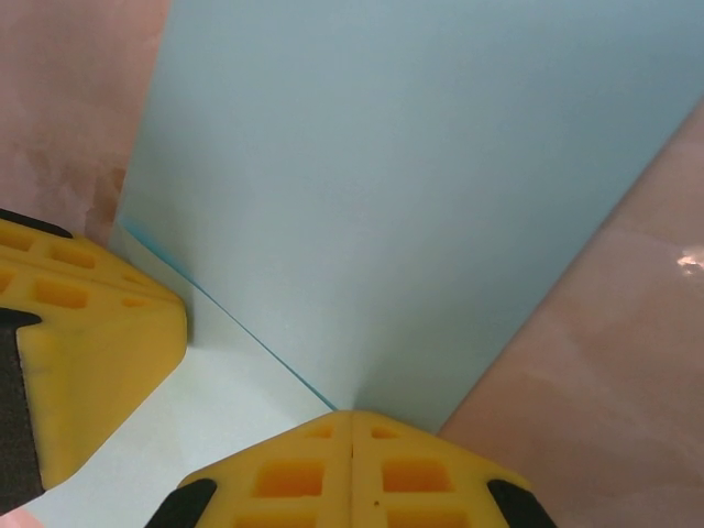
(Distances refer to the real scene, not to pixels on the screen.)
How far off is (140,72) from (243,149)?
0.111ft

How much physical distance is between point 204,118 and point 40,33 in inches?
2.27

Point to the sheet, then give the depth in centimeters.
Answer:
(407,187), 7.8 centimeters

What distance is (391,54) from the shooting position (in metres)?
0.075

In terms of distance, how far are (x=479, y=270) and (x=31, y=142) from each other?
0.414 ft

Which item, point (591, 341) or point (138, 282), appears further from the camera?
point (138, 282)

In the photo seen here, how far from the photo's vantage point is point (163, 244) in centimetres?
10.6

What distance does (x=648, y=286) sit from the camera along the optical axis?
66 mm

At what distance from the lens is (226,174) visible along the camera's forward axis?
3.71 inches

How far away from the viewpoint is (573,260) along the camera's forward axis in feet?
0.227

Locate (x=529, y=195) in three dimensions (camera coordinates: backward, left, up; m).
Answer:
(-0.070, -0.029, 0.012)

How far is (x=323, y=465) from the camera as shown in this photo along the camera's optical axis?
0.069 metres

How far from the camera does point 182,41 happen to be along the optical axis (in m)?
0.092

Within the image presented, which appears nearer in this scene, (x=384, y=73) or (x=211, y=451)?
(x=384, y=73)

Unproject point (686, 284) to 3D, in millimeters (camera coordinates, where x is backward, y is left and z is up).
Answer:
(-63, -50, -2)

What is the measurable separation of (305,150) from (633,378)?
7.0 cm

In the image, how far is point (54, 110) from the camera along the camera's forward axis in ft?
0.373

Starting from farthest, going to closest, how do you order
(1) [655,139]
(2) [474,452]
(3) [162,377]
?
1. (3) [162,377]
2. (2) [474,452]
3. (1) [655,139]
